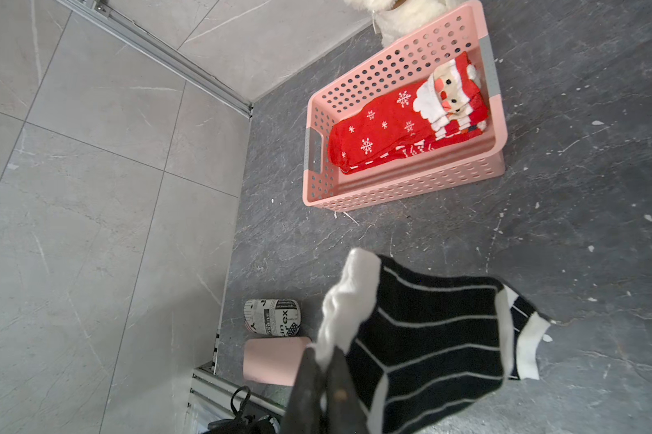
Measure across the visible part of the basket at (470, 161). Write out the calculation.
Physical size ≈ 29.7 cm
Opposite edges: (306, 129), (498, 85)
Size in pixels = √((498 - 306)² + (129 - 85)²) = 197 px
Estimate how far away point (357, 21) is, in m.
0.615
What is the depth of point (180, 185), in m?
0.735
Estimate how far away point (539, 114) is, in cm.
34.5
